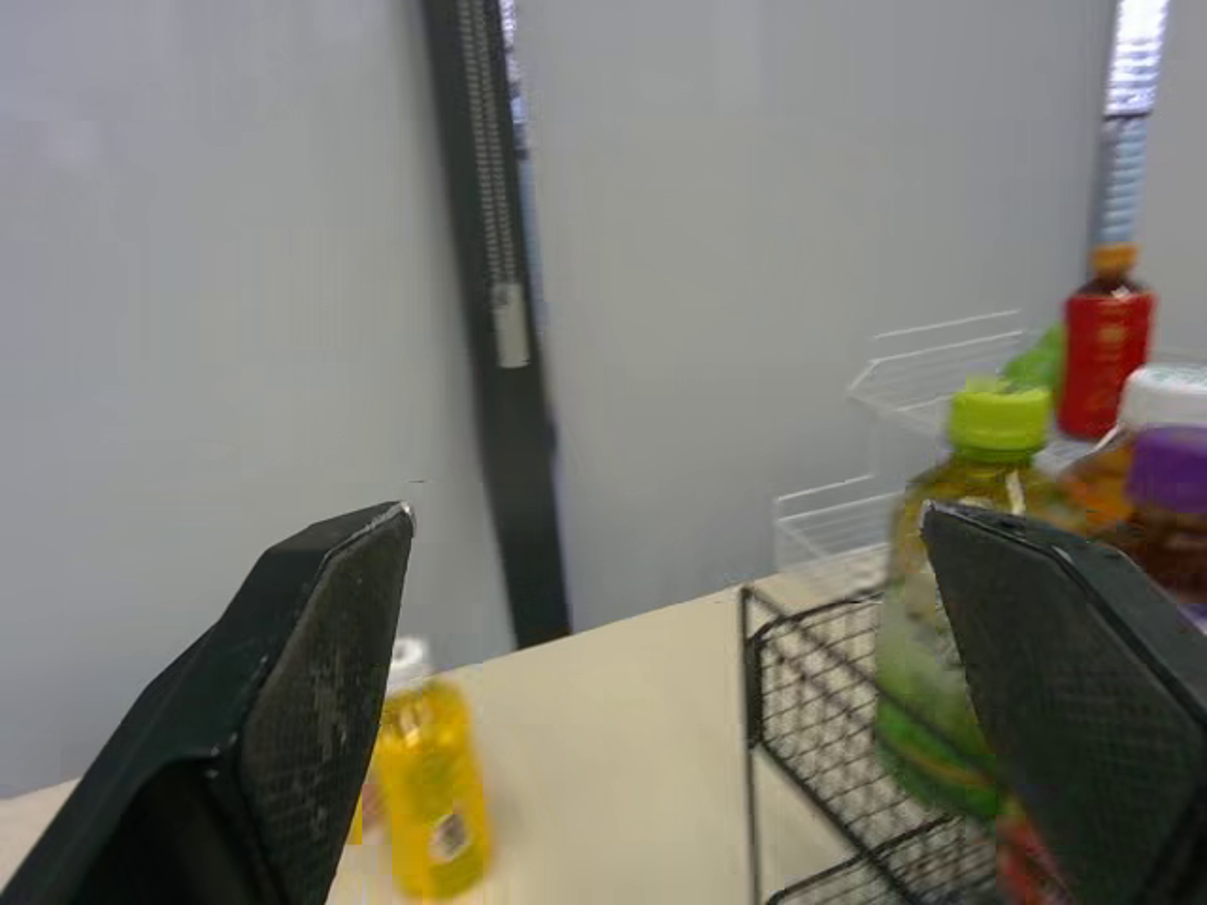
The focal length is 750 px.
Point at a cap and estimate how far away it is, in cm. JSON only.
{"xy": [1166, 476], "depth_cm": 19.7}
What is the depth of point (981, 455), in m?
0.244
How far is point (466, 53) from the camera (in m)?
0.615
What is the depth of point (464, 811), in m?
0.412
